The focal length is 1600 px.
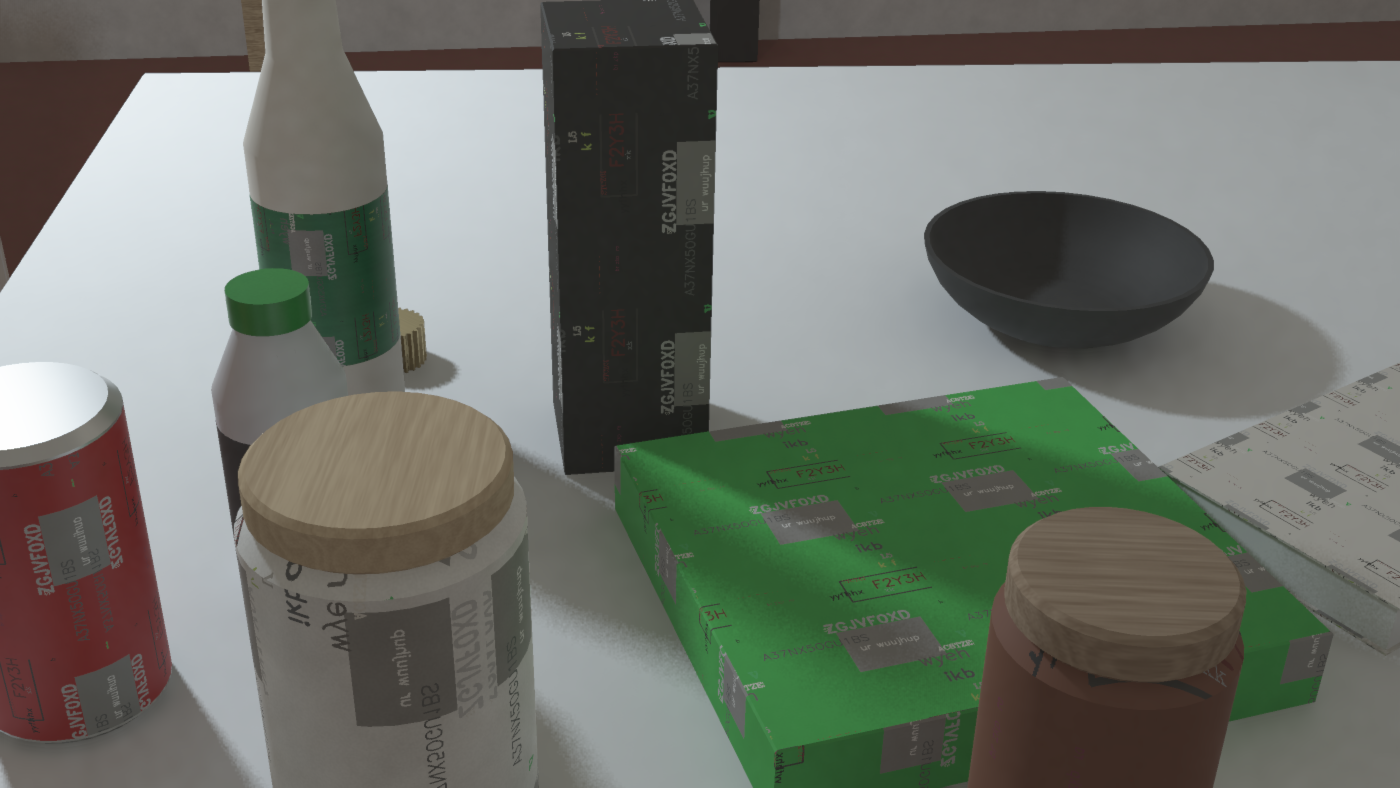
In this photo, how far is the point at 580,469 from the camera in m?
0.722

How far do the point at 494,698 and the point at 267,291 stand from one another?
0.644 ft

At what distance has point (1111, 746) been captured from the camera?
413 millimetres

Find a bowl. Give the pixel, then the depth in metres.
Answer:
(1066, 266), 0.903 metres

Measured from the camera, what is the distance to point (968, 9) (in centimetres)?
404.6

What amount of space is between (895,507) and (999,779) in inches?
8.34

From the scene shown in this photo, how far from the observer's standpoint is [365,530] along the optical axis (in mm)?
424

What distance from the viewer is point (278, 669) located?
45.2cm

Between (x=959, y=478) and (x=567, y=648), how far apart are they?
0.581ft

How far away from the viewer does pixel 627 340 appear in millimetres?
693

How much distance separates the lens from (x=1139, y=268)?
2.903ft

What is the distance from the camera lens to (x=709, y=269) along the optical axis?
682mm

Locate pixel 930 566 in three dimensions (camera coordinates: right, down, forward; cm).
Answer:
(8.8, 6.6, 61.1)

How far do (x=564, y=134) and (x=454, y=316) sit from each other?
0.236 metres

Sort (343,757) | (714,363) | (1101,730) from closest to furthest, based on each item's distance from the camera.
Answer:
(1101,730)
(343,757)
(714,363)

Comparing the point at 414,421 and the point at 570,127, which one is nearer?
the point at 414,421

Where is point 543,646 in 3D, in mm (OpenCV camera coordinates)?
(-60, 97, 618)

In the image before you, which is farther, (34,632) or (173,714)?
(173,714)
